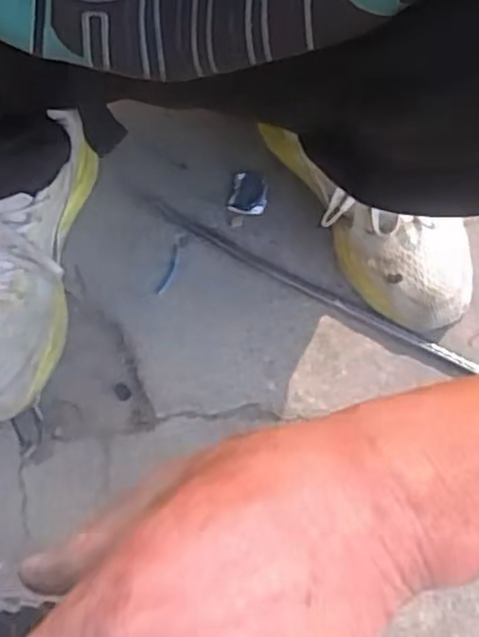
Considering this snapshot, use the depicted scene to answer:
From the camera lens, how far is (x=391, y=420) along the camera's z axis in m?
0.235

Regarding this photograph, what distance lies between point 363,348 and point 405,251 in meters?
0.092

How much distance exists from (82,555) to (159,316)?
0.365 metres

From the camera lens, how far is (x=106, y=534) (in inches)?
10.46

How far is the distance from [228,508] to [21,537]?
0.388 meters

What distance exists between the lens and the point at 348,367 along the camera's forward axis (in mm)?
606

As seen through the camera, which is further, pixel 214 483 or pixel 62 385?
pixel 62 385

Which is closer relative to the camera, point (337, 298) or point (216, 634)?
point (216, 634)

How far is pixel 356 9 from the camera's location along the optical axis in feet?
0.790

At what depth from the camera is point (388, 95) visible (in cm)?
33.3

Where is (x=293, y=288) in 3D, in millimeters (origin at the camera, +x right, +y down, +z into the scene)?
(47, -27, 628)

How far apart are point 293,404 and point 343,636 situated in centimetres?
37.6

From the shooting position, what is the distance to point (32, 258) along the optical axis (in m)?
0.542

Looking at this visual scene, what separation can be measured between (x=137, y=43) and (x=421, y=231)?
34.7 centimetres

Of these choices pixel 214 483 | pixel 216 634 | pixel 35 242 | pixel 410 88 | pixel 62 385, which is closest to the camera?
pixel 216 634

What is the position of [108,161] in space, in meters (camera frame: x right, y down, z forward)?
(-0.119, -0.143, 0.651)

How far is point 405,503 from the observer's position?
0.227m

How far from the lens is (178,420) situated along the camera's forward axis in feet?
1.991

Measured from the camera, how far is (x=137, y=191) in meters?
0.653

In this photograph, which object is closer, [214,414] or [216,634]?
[216,634]

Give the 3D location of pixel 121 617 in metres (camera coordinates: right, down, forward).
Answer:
(-0.031, 0.078, 0.212)

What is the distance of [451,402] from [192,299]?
16.04 inches

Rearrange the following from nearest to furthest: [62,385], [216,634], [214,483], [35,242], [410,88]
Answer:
[216,634]
[214,483]
[410,88]
[35,242]
[62,385]
